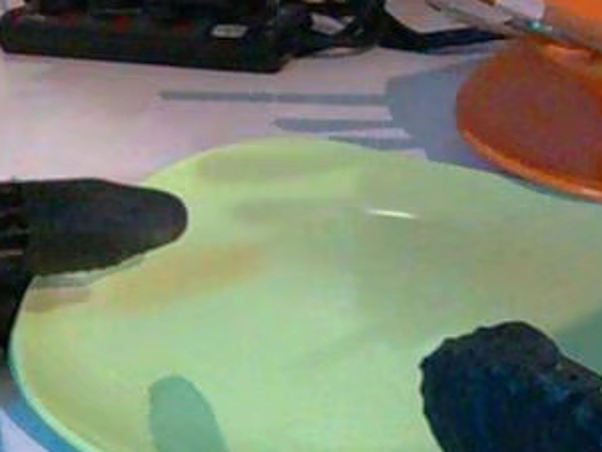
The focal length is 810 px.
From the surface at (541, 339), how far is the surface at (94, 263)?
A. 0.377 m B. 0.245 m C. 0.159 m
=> C. 0.159 m
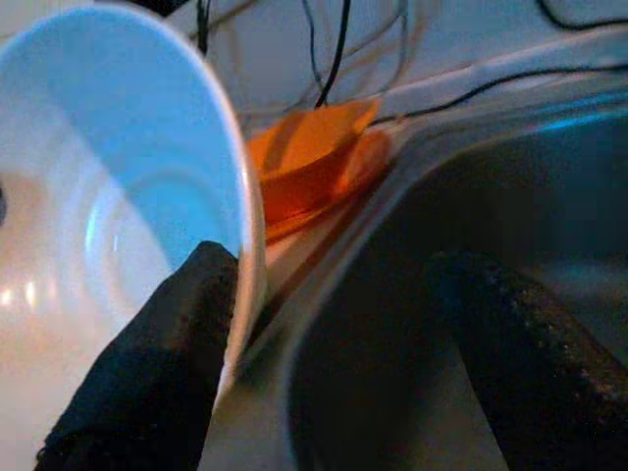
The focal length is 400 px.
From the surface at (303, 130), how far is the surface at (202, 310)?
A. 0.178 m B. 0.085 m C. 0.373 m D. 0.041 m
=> C. 0.373 m
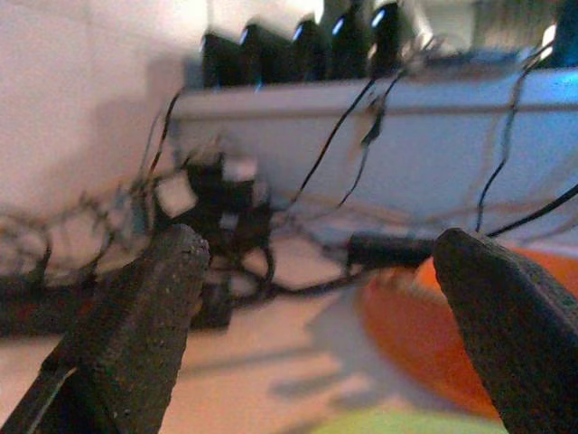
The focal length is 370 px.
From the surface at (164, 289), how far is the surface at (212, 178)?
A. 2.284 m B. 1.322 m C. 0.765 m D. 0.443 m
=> D. 0.443 m
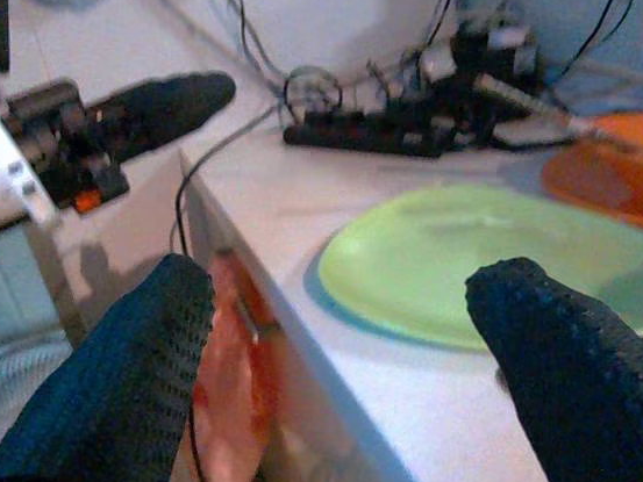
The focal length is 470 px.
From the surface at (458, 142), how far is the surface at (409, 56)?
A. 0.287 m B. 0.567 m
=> A. 0.287 m
